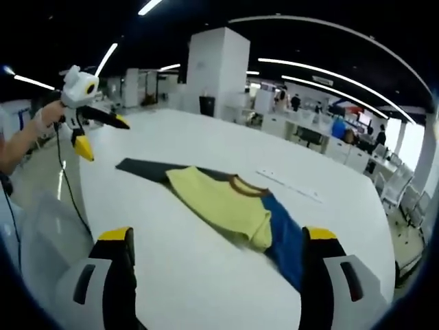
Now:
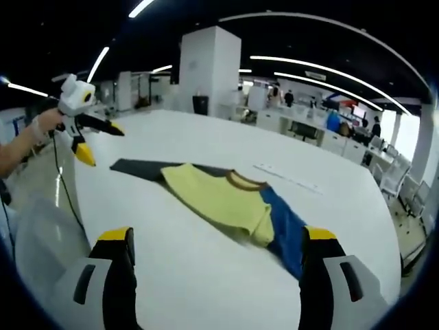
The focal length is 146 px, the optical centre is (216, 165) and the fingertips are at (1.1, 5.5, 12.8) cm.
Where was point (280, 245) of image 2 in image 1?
[277, 252]
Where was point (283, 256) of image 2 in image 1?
[280, 262]
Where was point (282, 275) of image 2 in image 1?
[278, 281]
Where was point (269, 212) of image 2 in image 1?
[268, 218]
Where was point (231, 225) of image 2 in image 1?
[231, 230]
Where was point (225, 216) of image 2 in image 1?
[226, 220]
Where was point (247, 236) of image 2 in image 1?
[246, 241]
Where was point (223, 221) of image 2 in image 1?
[223, 225]
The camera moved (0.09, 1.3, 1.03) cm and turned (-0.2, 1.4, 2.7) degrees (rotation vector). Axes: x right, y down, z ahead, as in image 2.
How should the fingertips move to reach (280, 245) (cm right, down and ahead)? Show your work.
In image 1: (277, 252)
Lens distortion: too large to triangulate
Estimated depth: about 23.5 cm
Right of the camera: about 12.6 cm
Down from the camera: about 15.9 cm
From the fingertips = (right, down, depth) - fingertips = (12.6, 15.9, 23.5) - (1.1, 5.5, 12.8) = (11.5, 10.4, 10.7) cm
Is that point where the fingertips would close? no
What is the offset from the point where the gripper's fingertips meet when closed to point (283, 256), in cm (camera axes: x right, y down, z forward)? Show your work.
In image 1: (280, 262)
Lens distortion: too large to triangulate
Estimated depth: about 21.8 cm
Right of the camera: about 12.9 cm
Down from the camera: about 17.6 cm
From the fingertips = (right, down, depth) - fingertips = (12.9, 17.6, 21.8) - (1.1, 5.5, 12.8) = (11.8, 12.1, 9.0) cm
Is that point where the fingertips would close? no
